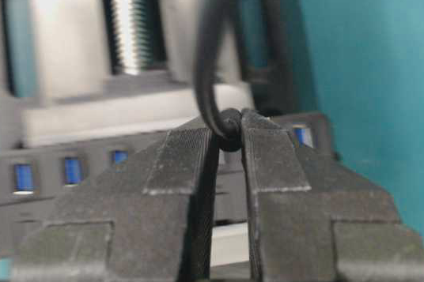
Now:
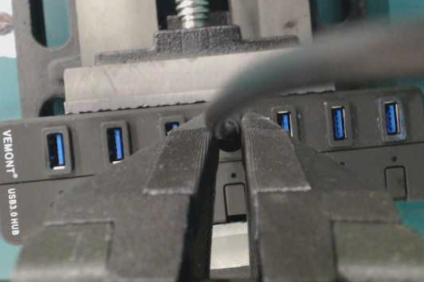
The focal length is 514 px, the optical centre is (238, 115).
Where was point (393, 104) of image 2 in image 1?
[303, 128]
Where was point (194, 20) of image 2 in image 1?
[138, 68]
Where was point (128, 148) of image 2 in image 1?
[82, 175]
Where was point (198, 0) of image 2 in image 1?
[141, 52]
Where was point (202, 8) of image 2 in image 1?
[145, 58]
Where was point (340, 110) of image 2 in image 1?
hidden
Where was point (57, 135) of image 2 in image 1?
[21, 165]
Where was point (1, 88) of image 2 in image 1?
out of view
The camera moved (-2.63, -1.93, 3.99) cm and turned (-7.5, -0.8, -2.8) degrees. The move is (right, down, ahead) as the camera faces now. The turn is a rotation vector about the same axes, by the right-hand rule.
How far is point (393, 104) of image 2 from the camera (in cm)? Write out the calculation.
Match in image 1: (303, 128)
Lens distortion: small
With the camera's turn undone = (303, 128) rotated by (7.5, 0.8, 2.8) degrees = (312, 64)
Parallax in x = 312 − 393 = -81 px
Pixels from centre = 312 − 238 = 74 px
Depth = (focal length × move right − pixels from centre × move ahead) ÷ parallax = (514 × (-2.63) − 74 × 3.99) ÷ (-81) = (-1351.82 − 295.26) ÷ (-81) = -1647.08 ÷ (-81) = 20.3 cm
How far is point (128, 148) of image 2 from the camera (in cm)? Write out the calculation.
Match in image 1: (82, 175)
Lens distortion: small
With the camera's turn undone = (82, 175) rotated by (7.5, 0.8, 2.8) degrees = (90, 100)
Parallax in y = 100 − 148 = -48 px
Pixels from centre = 100 − 115 = -15 px
Depth = (focal length × move down − pixels from centre × move ahead) ÷ parallax = (514 × (-1.93) − (-15) × 3.99) ÷ (-48) = (-992.02 − (-59.85)) ÷ (-48) = -932.17 ÷ (-48) = 19.4 cm
